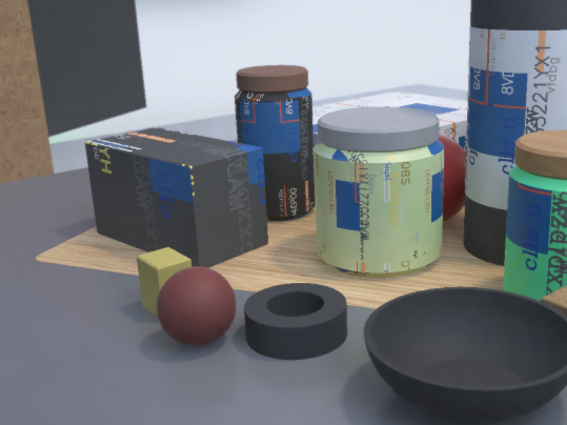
Please give distance of the ball near (196,306) from the bowl near (473,351).
(A) 73 millimeters
(B) 145 millimeters
=> B
distance camera the surface at (537,170)
(A) 391 millimeters
(B) 704 millimeters
(C) 1268 millimeters
(D) 2284 millimeters
=> A
Estimate the camera's range to the bowl near (473,351).
(A) 1518 millimeters
(B) 749 millimeters
(C) 370 millimeters
=> C
How far is the surface at (279,291) to the surface at (537,170)?
(A) 518 millimeters
(B) 349 millimeters
(C) 236 millimeters
(D) 159 millimeters
=> D
